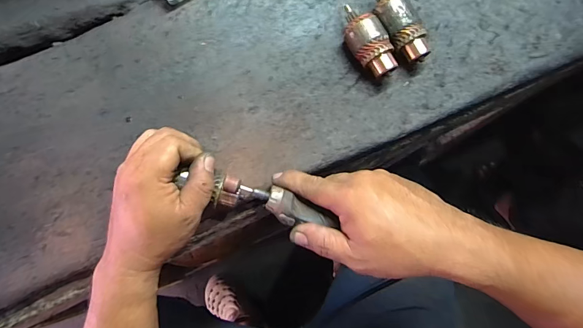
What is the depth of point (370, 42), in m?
0.402
